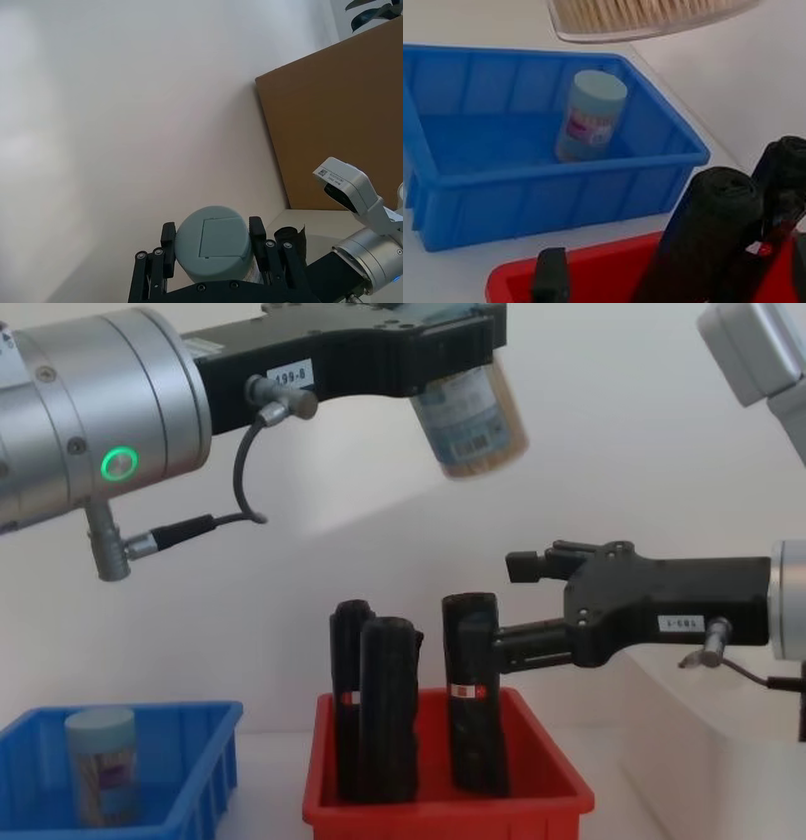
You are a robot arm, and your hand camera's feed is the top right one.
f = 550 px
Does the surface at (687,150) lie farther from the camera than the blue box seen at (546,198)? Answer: Yes.
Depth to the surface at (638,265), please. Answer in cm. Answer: 37.4 centimetres.
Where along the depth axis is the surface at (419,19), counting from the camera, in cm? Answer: 65.0 centimetres.
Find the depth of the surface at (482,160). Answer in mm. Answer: 506 millimetres.
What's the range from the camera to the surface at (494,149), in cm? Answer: 52.1 centimetres.
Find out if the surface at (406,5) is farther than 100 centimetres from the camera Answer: No.
